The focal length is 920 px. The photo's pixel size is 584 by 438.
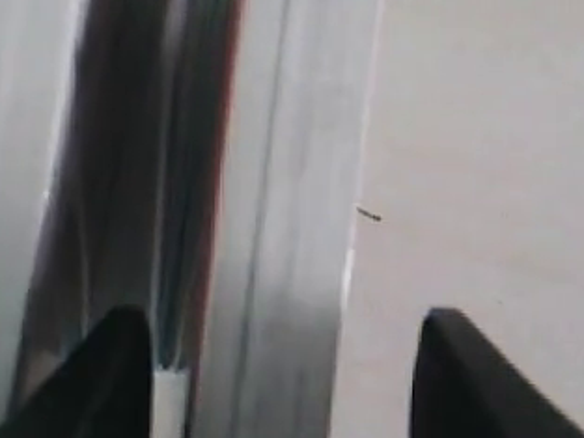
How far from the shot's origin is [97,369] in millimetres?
98

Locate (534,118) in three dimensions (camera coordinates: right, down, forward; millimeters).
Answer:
(85, -35, 320)

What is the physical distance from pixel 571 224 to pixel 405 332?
0.069m

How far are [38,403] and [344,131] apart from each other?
4.7 cm

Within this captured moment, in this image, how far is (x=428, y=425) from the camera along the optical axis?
0.111 metres

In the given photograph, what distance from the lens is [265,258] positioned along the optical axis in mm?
111

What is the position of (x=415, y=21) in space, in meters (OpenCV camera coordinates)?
(0.043, -0.069, 0.316)

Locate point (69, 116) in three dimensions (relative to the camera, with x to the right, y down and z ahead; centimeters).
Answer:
(-2.6, -1.2, 10.9)

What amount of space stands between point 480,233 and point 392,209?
0.104ft

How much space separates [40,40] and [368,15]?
0.130 ft

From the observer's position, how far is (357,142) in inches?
4.42

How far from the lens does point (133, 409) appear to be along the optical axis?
0.104 metres

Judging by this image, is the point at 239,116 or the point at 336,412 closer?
the point at 239,116

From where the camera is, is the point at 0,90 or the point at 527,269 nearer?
the point at 0,90

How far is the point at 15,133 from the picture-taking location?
10.5cm

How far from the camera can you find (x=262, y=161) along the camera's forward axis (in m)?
0.111

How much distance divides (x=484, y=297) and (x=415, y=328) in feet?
0.087

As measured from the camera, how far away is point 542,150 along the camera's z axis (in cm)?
32.1

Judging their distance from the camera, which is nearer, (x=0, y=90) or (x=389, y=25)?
(x=0, y=90)

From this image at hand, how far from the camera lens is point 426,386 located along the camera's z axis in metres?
0.112

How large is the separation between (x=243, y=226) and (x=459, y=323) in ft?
0.098
